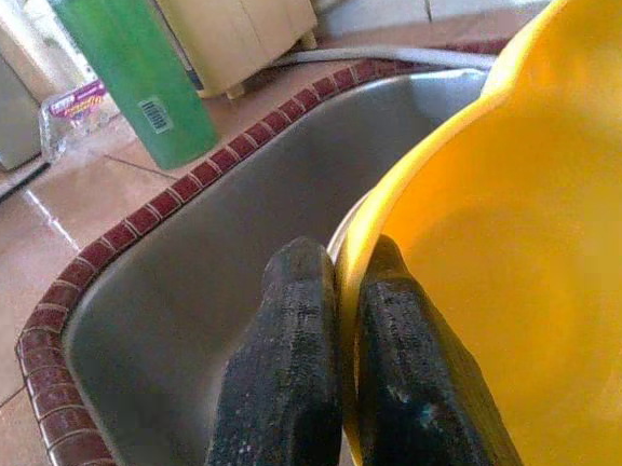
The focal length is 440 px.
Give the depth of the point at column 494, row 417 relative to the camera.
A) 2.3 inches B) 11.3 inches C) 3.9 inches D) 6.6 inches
A
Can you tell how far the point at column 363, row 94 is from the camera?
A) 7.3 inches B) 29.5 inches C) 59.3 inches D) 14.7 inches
D
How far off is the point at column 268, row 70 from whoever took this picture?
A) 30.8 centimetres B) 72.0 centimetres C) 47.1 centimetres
C
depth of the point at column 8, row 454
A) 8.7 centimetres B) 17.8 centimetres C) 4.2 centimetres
B
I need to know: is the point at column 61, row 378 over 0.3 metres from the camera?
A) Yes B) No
B
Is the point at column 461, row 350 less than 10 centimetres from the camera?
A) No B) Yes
B
